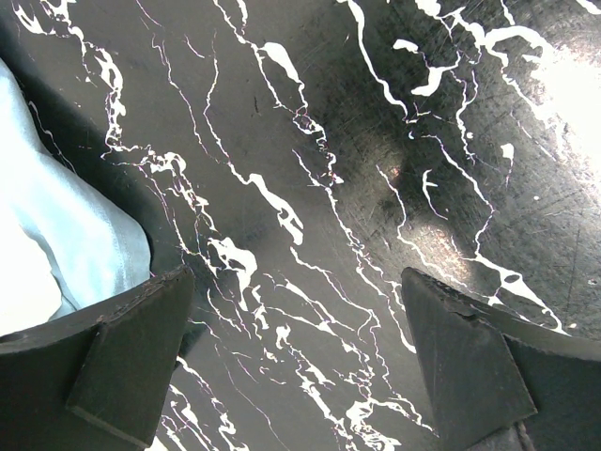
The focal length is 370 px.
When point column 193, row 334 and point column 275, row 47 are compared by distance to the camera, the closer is point column 275, row 47.
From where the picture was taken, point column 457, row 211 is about one hundred eighty-seven millimetres away.
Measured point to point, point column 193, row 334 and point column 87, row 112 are one hundred eighty-six millimetres apart.
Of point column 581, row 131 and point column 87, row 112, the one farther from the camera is point column 87, row 112.
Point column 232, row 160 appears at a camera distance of two hundred twenty-eight millimetres.
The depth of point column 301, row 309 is two hundred forty-seven millimetres.
